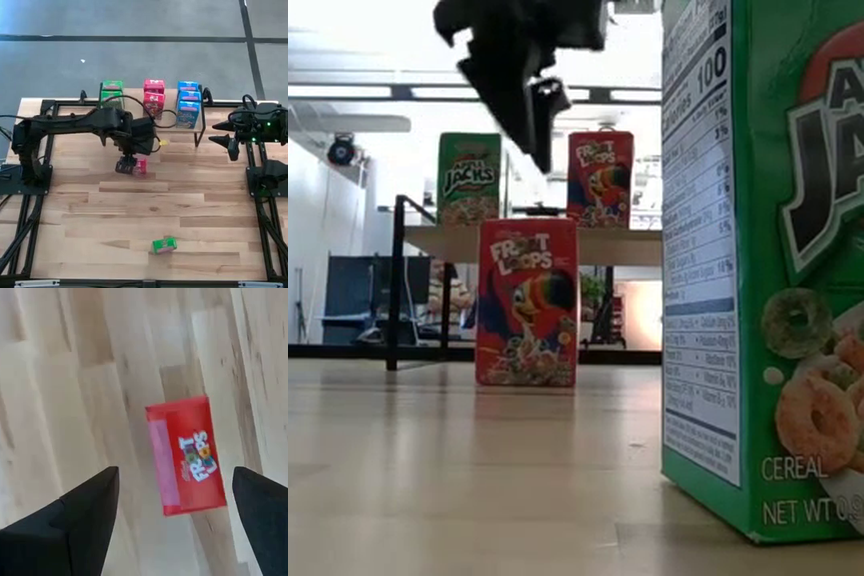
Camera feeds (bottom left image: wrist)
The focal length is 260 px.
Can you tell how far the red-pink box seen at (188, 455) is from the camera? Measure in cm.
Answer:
Around 15.7 cm
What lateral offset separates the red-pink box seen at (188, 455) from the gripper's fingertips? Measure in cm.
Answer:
Right: 0.9 cm
